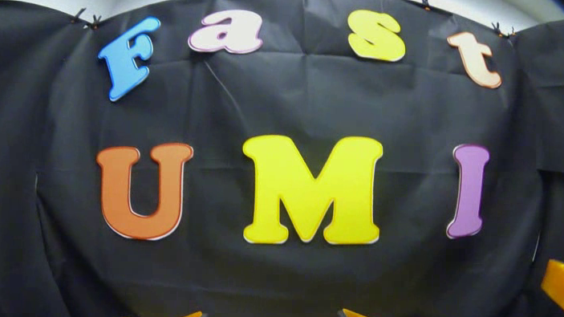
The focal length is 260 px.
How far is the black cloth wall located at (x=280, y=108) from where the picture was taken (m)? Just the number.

0.625

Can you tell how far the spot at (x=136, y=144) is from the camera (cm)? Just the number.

61.8

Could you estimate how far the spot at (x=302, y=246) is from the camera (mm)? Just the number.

575

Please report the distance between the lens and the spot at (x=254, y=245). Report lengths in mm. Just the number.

576

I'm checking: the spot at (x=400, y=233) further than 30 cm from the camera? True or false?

True

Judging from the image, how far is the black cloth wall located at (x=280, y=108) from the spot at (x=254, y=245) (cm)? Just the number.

38.8

